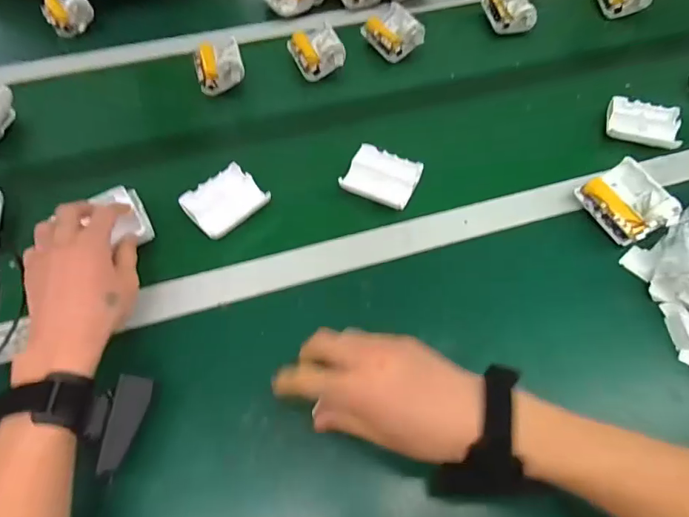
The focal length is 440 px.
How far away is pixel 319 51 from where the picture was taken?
23.87 inches

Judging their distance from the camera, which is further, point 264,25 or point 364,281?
point 264,25

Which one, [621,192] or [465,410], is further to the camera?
[621,192]

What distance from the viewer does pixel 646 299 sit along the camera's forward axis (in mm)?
440

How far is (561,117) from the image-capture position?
582mm

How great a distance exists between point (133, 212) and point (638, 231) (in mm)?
517

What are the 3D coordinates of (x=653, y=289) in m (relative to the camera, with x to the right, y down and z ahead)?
(0.302, 0.029, 0.434)

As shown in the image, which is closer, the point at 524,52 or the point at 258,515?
the point at 258,515

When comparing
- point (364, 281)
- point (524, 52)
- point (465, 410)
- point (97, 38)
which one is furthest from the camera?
point (97, 38)

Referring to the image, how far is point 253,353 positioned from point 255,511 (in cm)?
12.6

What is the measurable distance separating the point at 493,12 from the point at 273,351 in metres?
0.608

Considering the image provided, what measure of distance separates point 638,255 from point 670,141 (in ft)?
0.593

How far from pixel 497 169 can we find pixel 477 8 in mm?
275

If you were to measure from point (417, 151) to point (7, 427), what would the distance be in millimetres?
588

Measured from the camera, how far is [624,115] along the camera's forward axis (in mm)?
554

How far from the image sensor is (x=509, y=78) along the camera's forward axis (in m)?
0.625

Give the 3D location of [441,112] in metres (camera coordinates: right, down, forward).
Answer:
(0.146, -0.223, 0.658)

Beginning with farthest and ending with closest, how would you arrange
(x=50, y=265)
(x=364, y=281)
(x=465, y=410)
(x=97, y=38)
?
(x=97, y=38), (x=364, y=281), (x=50, y=265), (x=465, y=410)

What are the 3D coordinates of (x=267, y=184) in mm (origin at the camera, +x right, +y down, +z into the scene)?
(-121, -117, 678)

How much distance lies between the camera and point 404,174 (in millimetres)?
503

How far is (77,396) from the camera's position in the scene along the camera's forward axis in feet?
1.022

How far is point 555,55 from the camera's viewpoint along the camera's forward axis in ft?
2.104

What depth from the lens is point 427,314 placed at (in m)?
0.443
